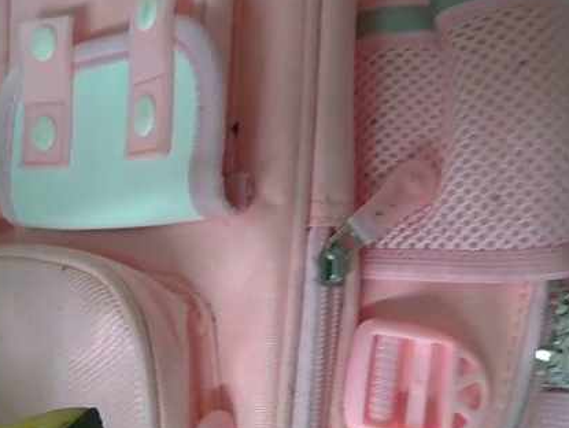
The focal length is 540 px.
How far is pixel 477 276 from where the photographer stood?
0.152 metres

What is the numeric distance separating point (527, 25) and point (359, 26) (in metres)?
0.052

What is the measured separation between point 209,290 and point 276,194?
1.55 inches

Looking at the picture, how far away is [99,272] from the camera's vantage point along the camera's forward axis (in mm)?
177

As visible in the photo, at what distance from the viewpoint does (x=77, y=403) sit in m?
0.183

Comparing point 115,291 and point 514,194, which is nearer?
point 514,194

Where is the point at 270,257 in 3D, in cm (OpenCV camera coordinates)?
(-0.4, 1.3, 16.2)

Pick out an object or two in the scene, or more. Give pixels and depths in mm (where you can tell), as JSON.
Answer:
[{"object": "mesh side pocket", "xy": [497, 131]}, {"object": "pink buckle", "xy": [417, 384], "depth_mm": 148}, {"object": "pale flap pocket", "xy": [113, 124], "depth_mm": 186}]

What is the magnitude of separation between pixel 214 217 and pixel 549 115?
0.101 m

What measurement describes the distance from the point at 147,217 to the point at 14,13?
0.383 feet

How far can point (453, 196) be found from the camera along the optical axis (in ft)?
0.512

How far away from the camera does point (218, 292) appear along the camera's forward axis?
17.3 centimetres

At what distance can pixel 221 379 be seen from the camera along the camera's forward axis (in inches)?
6.68

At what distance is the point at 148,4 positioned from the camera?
174mm

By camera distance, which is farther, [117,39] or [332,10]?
[117,39]

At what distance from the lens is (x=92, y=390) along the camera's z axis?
17.6cm

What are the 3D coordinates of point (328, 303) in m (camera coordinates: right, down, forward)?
(0.013, 0.026, 0.154)
